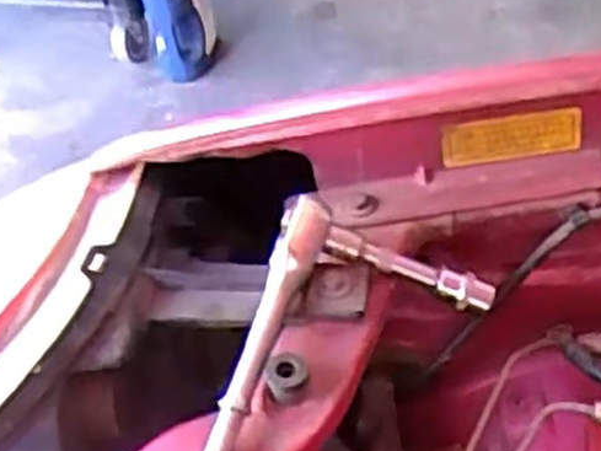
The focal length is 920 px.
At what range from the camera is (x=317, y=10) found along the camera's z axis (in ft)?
7.70

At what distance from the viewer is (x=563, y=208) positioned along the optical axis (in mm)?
493

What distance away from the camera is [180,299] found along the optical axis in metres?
0.47

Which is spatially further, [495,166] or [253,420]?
[495,166]

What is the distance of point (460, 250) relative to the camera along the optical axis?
1.676 feet

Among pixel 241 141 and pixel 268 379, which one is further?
pixel 241 141

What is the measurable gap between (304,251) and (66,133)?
5.525ft

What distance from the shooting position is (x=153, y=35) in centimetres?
212.7

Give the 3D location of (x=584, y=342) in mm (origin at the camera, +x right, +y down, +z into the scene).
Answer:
(170, 70, 531)

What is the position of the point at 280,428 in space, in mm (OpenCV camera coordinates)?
(-9, 97, 436)

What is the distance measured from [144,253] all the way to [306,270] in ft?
0.27

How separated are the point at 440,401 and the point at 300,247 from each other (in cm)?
22.1

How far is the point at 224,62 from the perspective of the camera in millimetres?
2262

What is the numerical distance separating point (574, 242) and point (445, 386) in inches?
6.36

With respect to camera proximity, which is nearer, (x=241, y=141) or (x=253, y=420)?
(x=253, y=420)

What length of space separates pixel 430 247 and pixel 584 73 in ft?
0.41

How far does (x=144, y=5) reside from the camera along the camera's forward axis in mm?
2018

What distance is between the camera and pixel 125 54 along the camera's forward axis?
2150 mm

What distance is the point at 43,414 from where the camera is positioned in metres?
0.46

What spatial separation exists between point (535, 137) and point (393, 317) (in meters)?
0.14

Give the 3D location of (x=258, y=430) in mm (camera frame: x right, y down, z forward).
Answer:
(-20, 98, 437)
